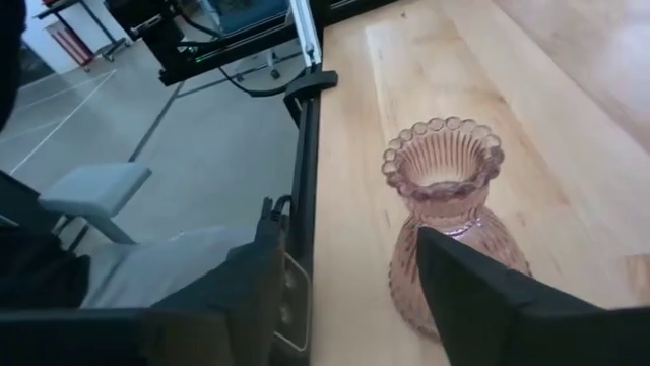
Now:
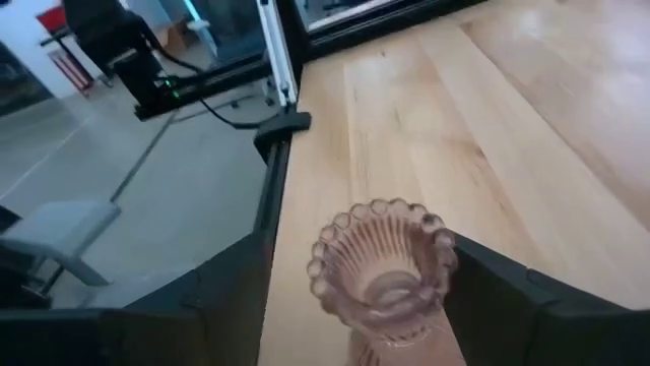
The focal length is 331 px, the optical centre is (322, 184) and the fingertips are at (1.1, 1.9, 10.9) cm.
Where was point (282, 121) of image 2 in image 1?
[310, 80]
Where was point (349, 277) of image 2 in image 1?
[413, 175]
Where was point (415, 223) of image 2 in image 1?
[467, 135]
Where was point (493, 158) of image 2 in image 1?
[514, 103]
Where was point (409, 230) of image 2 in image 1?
[460, 142]
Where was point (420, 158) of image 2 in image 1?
[446, 106]
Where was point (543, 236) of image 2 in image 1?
[560, 166]
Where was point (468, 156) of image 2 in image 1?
[491, 103]
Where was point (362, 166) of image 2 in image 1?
[391, 116]
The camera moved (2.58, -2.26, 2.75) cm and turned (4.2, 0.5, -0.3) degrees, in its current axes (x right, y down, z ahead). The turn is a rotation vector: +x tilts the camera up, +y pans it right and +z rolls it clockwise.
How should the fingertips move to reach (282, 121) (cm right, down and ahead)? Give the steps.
In image 1: (310, 80)
Lens distortion: small
With the camera's turn undone = (310, 80) rotated by (-4.2, -0.5, 0.3) degrees = (308, 106)
Disparity in x = 308 - 282 = 26 px
Pixels from centre = 308 - 322 = -14 px
Depth = (focal length · move right - pixels from centre · move ahead) / disparity = (331 · 2.58 - (-14) · 2.75) / 26 = (853.98 - (-38.5)) / 26 = 892.48 / 26 = 34.3 cm
Right of the camera = (x - centre x) · depth / focal length = (282 - 322) · 34.3 / 331 = -4.1 cm
Down from the camera = (y - centre y) · depth / focal length = (121 - 184) · 34.3 / 331 = -6.5 cm
Offset = (right, down, depth) - fingertips = (-4.1, -6.5, 34.3) - (1.1, 1.9, 10.9) = (-5.2, -8.4, 23.4) cm
Would closing now pinch that exact spot? no
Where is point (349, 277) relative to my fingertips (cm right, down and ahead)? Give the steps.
In image 1: (413, 175)
Lens distortion: small
With the camera's turn undone = (413, 175) rotated by (-4.2, -0.5, 0.3) degrees = (410, 200)
Disparity in y = 200 - 277 = -77 px
Pixels from centre = 200 - 184 = 16 px
Depth = (focal length · move down - pixels from centre · move ahead) / disparity = (331 · (-2.26) - 16 · 2.75) / (-77) = (-748.06 - 44) / (-77) = -792.06 / (-77) = 10.3 cm
Right of the camera = (x - centre x) · depth / focal length = (349 - 322) · 10.3 / 331 = 0.8 cm
Down from the camera = (y - centre y) · depth / focal length = (277 - 184) · 10.3 / 331 = 2.9 cm
Offset = (right, down, depth) - fingertips = (0.8, 2.9, 10.3) - (1.1, 1.9, 10.9) = (-0.3, 1.0, -0.6) cm
Would closing now pinch that exact spot? yes
